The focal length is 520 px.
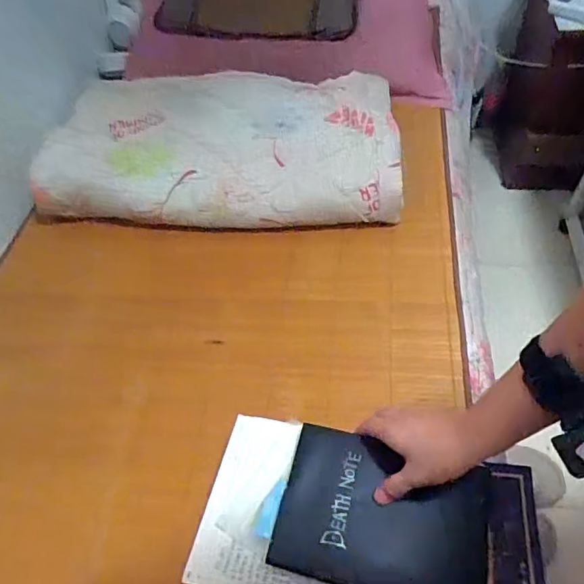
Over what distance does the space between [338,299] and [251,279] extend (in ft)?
0.463

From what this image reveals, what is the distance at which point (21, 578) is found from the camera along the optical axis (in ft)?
1.856

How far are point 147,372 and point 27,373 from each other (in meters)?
0.181

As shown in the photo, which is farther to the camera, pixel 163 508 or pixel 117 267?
pixel 117 267

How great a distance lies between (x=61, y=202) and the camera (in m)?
0.883

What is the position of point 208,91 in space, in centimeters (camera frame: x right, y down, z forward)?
(-15.2, -36.5, 94.3)

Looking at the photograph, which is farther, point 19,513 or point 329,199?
point 329,199

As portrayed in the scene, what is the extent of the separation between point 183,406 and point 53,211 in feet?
1.453

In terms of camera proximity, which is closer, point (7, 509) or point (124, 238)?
point (7, 509)

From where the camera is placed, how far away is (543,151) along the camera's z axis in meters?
1.401

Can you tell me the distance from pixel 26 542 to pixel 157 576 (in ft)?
0.517

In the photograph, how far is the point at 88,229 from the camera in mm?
883

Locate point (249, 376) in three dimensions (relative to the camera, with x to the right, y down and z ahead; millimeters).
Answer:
(-57, 114, 699)

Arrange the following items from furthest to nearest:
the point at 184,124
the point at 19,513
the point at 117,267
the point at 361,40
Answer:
the point at 361,40, the point at 184,124, the point at 117,267, the point at 19,513

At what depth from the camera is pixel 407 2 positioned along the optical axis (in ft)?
3.621

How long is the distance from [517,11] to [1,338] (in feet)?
5.018

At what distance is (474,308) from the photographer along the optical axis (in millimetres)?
767

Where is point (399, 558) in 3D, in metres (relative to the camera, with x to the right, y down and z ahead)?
(0.105, 0.261, 0.508)

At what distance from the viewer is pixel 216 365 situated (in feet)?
2.323

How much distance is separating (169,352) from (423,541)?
40.1 centimetres

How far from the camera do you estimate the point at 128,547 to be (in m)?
0.585

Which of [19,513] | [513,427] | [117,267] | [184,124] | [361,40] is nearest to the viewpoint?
[513,427]

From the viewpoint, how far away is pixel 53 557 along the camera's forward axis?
1.896ft
